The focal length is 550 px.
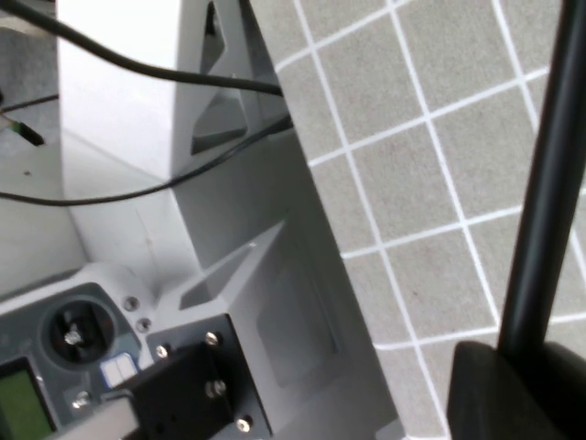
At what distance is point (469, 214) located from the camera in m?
0.180

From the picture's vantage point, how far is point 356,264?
19.7 centimetres

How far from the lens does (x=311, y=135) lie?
200 mm

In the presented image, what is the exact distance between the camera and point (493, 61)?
170 mm

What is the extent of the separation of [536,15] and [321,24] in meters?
0.068

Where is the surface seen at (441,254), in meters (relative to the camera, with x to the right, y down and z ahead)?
(0.050, 0.007, 0.185)

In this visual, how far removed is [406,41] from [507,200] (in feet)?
0.198

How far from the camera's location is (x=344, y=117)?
0.194 meters

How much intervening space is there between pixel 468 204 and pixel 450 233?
1.1 centimetres

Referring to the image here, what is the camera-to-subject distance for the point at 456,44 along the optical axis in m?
0.174

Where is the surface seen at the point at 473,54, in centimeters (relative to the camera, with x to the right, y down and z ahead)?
(5.6, -5.5, 17.3)

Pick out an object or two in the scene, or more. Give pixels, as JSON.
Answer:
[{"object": "black pen", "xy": [540, 184]}]

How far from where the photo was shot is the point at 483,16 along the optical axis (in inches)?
6.69

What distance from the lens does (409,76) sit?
0.598ft
